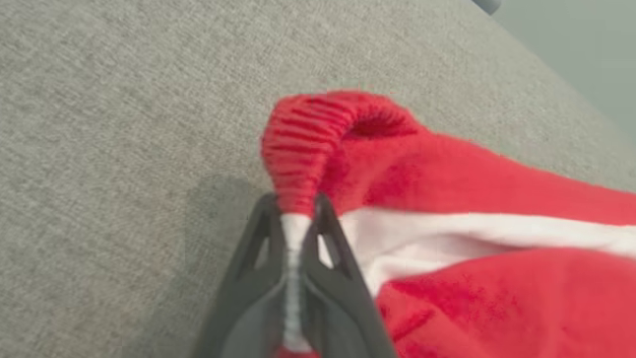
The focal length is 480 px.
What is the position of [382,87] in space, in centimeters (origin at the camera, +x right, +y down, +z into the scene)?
(2.7, -3.8, 19.6)

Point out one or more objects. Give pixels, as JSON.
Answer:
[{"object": "ribbed waistband", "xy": [305, 138]}]

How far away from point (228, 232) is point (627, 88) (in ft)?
2.312

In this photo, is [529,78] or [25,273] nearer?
[25,273]

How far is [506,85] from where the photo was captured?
0.851ft

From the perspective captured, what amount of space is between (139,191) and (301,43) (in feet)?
0.294

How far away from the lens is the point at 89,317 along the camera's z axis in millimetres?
108

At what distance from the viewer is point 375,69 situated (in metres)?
0.199

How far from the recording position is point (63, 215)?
4.45 inches

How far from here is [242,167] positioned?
14.5cm

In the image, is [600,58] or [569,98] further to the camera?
[600,58]

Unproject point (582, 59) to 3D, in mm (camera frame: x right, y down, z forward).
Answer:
(351, -159, 650)

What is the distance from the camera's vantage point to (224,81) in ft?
0.509

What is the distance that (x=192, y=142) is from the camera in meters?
0.140

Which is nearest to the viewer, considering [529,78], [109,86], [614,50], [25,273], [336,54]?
[25,273]

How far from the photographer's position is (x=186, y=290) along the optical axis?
122 mm

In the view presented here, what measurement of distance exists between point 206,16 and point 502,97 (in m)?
0.159

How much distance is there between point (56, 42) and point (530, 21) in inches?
24.96
